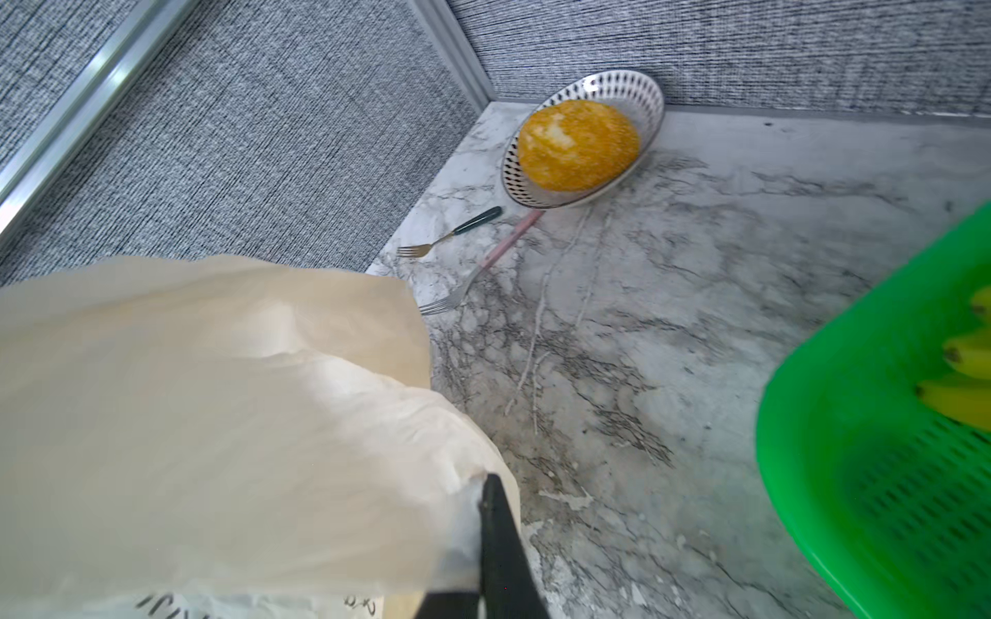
Prompt: What's the straight-line gap from fingertip to the pink-handled silver fork seen at <445, 304>, in centimeters? Answer in a sentence.
Response: That's about 40.9 cm.

Prompt: What's the straight-line gap from fingertip to the green basket seen at <875, 471>, in centimeters? Answer in a sentence.
Response: That's about 26.5 cm.

